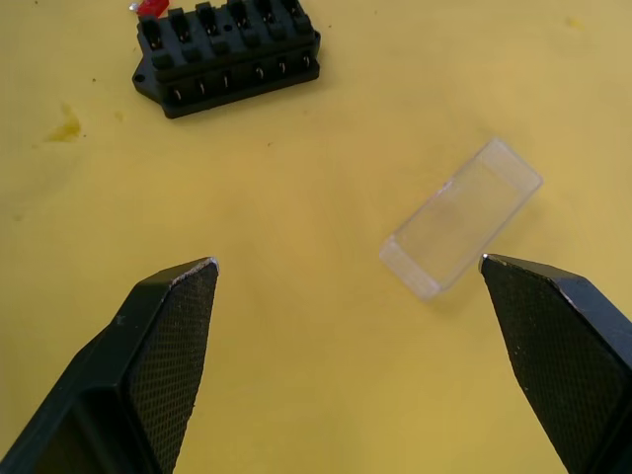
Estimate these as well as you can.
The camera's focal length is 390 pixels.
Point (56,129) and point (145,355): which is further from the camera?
point (56,129)

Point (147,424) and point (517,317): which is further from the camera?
point (517,317)

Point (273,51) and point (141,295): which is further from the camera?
point (273,51)

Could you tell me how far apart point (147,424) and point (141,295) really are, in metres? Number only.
0.022

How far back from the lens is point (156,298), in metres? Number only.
0.070

